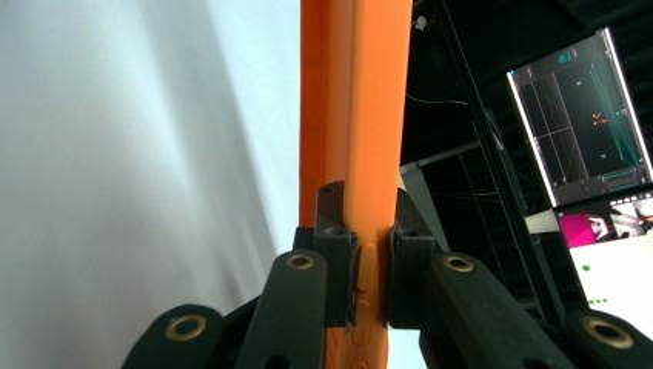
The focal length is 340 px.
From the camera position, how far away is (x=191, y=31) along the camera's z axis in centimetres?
19.1

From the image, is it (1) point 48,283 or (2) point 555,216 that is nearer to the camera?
(1) point 48,283

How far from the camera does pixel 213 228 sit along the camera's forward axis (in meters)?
0.16

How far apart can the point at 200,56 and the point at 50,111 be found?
0.296 ft

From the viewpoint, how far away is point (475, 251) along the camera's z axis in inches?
64.77

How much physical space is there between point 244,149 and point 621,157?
138.4 centimetres

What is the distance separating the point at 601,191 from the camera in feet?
3.82

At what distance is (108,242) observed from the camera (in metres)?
0.12

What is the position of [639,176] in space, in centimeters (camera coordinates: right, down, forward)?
(104.4, -2.7, 110.8)

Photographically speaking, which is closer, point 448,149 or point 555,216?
point 555,216

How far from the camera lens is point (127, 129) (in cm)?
14.1

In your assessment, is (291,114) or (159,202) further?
(291,114)

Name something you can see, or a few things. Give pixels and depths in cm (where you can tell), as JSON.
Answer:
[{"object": "orange slab", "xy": [358, 116]}, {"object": "lit monitor", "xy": [578, 116], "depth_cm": 112.0}]

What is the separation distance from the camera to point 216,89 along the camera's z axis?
193 mm

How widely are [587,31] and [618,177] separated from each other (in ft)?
1.63

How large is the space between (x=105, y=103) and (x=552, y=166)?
1.40 meters

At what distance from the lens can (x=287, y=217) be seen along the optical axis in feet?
0.69

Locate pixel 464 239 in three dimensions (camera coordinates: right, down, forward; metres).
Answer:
(0.687, 0.274, 1.666)
